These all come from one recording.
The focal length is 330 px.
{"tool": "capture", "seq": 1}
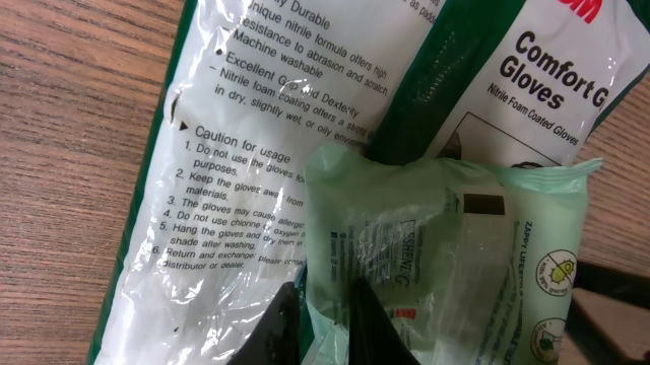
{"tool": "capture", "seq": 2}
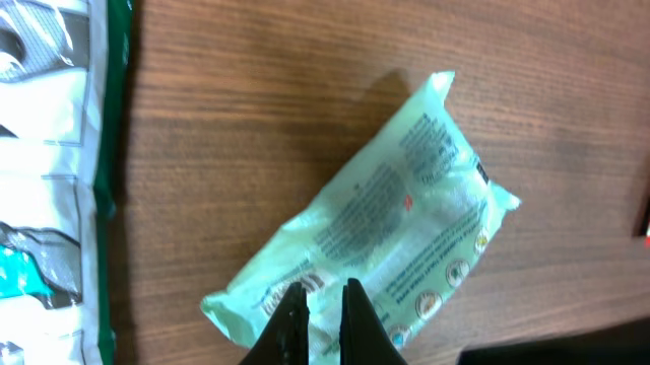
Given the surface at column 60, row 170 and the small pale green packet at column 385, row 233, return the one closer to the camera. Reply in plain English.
the surface at column 60, row 170
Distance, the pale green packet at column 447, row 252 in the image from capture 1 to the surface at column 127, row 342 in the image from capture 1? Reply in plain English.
I get 9.8 cm.
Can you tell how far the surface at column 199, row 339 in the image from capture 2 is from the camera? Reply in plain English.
It's roughly 13.1 cm from the lens.
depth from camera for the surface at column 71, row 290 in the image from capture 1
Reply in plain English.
The camera is 9.9 cm from the surface at column 71, row 290 in the image from capture 1.
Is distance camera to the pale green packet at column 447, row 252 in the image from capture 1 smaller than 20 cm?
yes
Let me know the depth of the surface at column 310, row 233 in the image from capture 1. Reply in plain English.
I'd say 9.0 cm.
